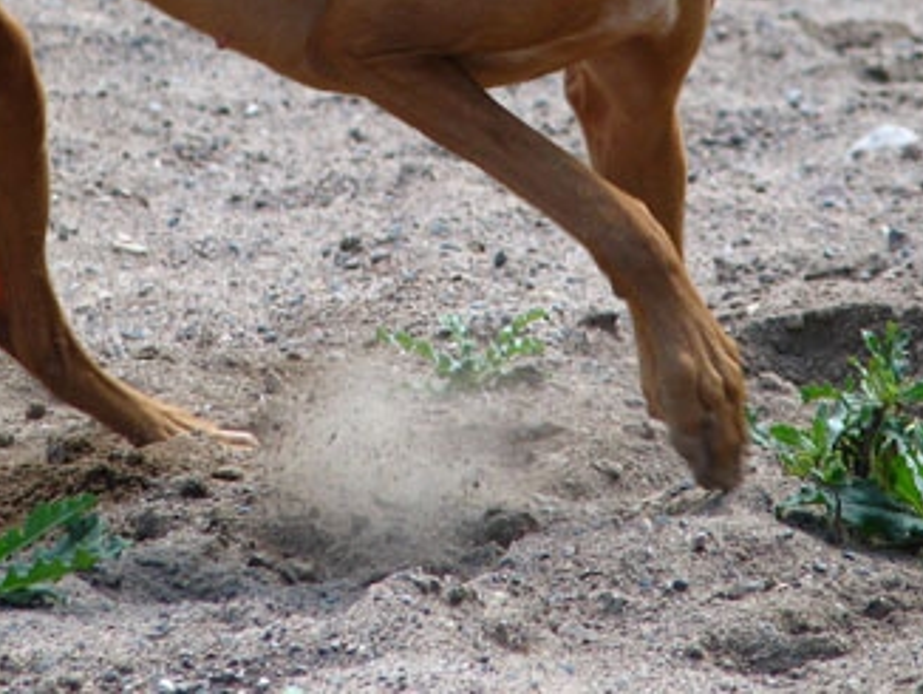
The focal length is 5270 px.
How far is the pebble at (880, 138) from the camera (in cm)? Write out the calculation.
Edges: (851, 145), (920, 143)
True size ≈ 14.3 cm
Apparent size = √((920 − 851)² + (145 − 143)²) = 69 px
Distance = focal length × true size ÷ apparent size = 5270 × 14.3 ÷ 69 = 1092.2 cm
